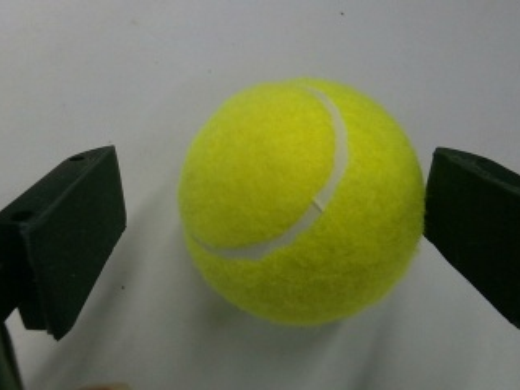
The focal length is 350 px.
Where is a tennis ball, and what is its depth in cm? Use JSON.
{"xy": [301, 199], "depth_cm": 7.0}
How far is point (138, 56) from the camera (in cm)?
14.4
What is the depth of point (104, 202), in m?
0.086
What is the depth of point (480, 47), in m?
0.199
